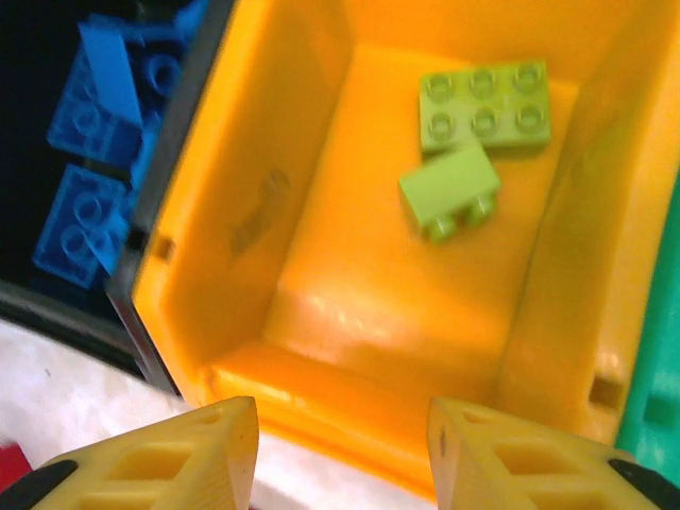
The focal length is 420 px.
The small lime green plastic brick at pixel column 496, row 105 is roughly 1.2 in across.
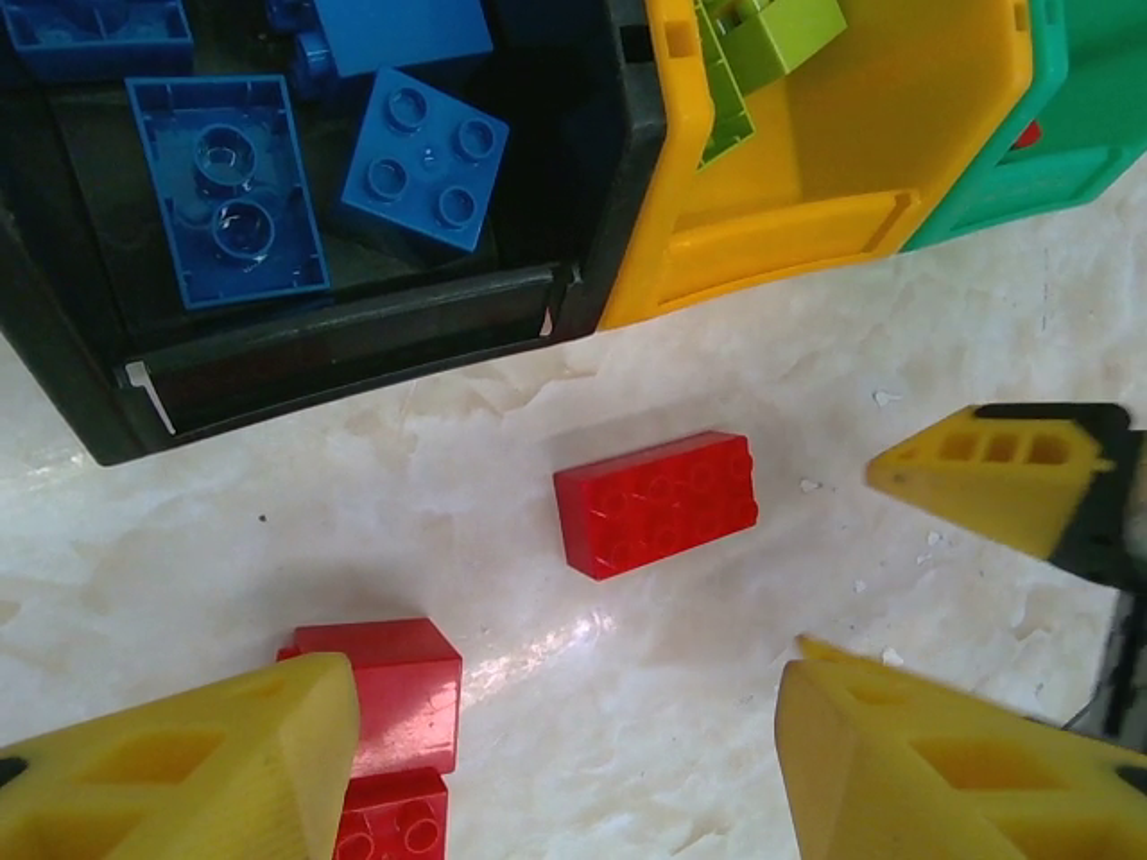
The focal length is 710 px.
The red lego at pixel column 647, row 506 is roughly 1.3 in across.
